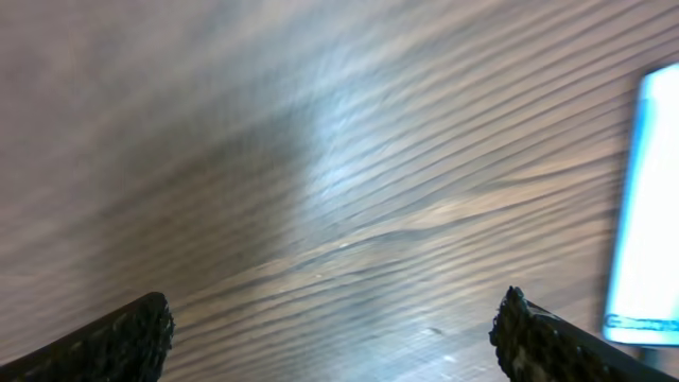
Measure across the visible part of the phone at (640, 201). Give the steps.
Actual span: about 14.9 cm
Edges: (640, 83), (640, 344)
Span in pixels = 344 - 83 = 261 px
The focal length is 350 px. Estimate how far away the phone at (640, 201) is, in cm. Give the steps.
Depth = focal length * actual span / span in pixels = 350 * 14.9 / 261 = 20.0 cm
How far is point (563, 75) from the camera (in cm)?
18.3
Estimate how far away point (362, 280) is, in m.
0.174
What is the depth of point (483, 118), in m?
0.178
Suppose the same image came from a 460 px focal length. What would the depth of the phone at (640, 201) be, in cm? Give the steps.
Depth = focal length * actual span / span in pixels = 460 * 14.9 / 261 = 26.3 cm
